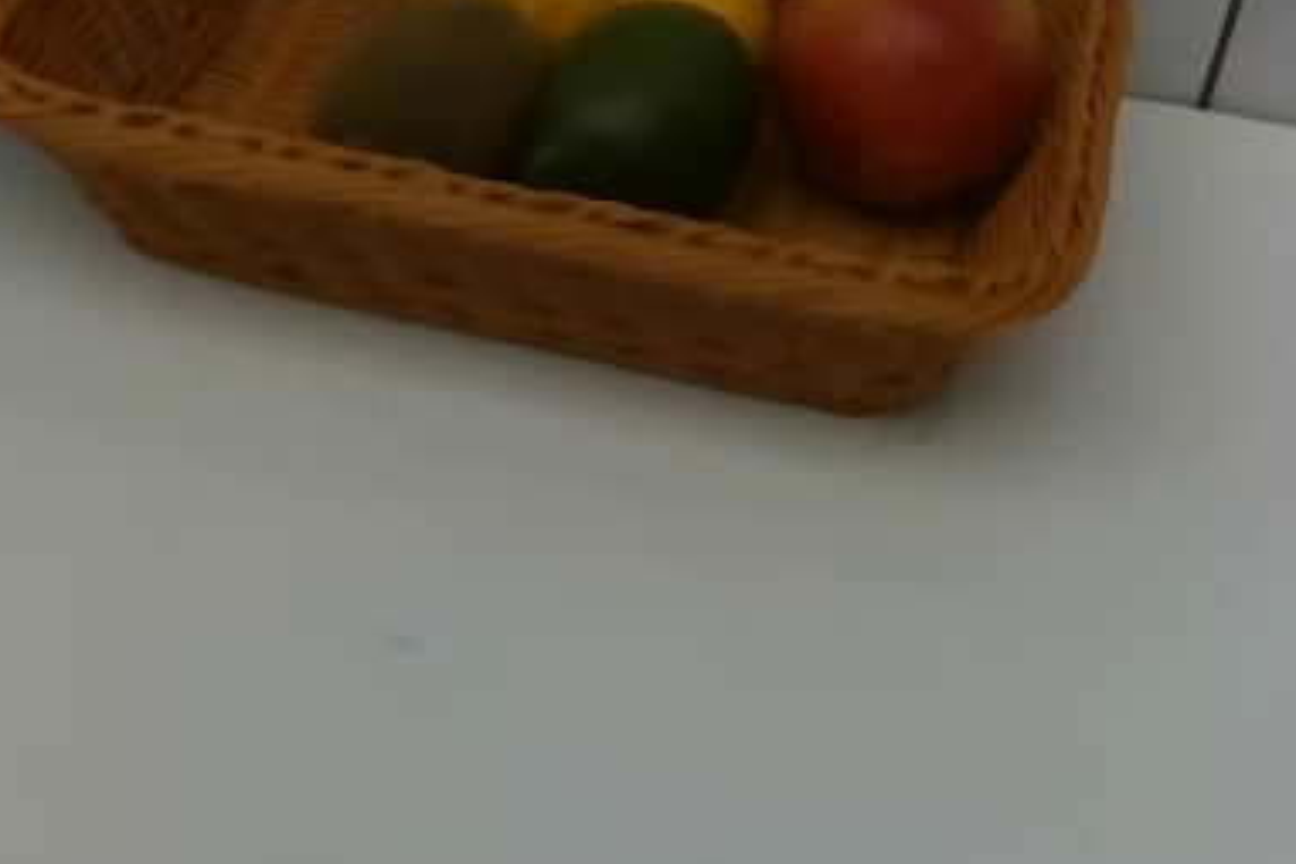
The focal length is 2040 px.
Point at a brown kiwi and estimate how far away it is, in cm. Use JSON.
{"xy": [430, 76], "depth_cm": 54.7}
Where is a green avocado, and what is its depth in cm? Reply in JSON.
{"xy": [641, 103], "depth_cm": 54.4}
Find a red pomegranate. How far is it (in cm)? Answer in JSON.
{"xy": [909, 62], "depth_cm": 56.1}
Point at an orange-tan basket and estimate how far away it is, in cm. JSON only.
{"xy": [525, 277], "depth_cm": 53.2}
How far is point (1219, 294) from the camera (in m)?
0.618
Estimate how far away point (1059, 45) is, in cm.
60.8
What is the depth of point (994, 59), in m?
0.567
